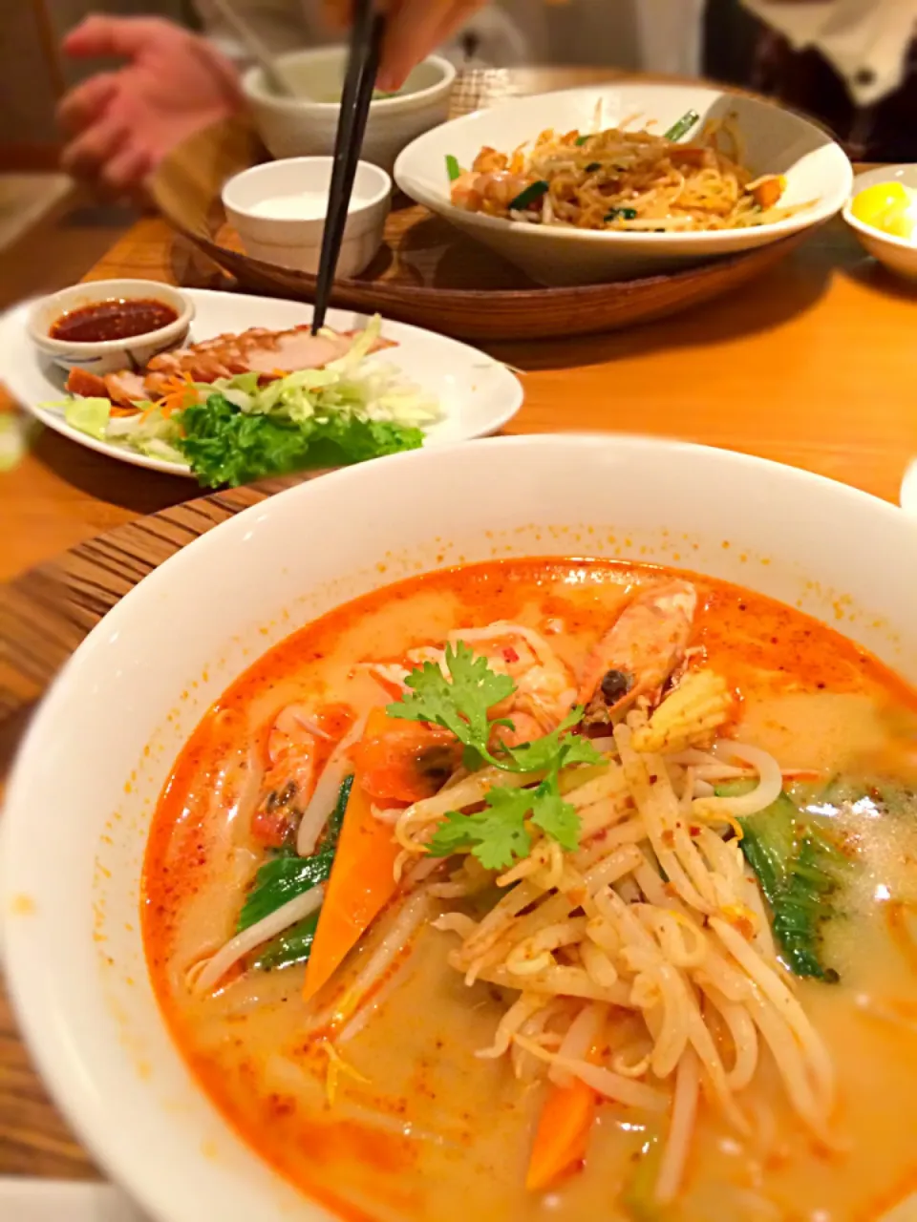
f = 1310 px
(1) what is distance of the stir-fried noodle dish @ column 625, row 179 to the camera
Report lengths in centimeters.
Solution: 68.0 centimeters.
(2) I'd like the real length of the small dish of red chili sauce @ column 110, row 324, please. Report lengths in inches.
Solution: 3.1 inches.
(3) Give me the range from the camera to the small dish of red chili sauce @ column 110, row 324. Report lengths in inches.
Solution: 24.2 inches.
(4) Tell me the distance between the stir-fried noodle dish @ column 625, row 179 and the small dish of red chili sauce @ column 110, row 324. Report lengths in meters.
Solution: 0.274 meters.
